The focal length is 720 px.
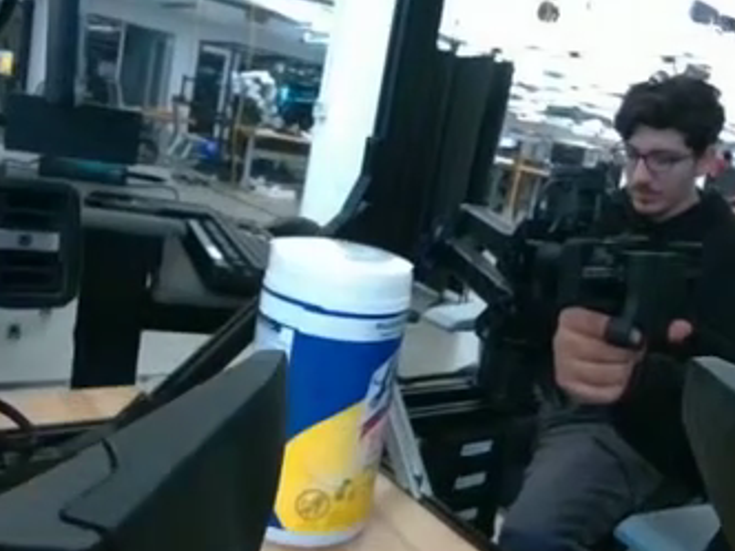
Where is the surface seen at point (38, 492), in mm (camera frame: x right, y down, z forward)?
(-29, 19, 67)

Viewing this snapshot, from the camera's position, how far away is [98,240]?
104.7cm

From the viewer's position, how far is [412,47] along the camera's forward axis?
63.4cm

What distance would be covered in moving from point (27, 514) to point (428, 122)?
2.038 ft

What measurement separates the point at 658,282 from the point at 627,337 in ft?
0.205

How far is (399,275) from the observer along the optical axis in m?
0.595

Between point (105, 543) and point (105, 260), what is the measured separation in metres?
1.051

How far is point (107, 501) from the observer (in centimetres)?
6.5

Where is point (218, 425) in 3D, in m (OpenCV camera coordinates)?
(-0.016, 0.017, 0.082)

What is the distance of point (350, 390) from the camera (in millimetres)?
581

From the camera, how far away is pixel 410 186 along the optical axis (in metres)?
0.674

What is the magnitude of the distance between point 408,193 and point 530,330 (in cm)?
33.1

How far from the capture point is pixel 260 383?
0.311ft

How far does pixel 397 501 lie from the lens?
2.341 feet

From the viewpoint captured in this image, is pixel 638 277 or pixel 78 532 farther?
pixel 638 277

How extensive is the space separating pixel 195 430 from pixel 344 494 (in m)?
0.553

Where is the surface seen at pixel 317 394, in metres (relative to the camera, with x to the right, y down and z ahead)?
(-0.038, 0.095, 0.578)

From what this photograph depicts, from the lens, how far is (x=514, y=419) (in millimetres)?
991

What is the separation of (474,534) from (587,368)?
8.14 inches
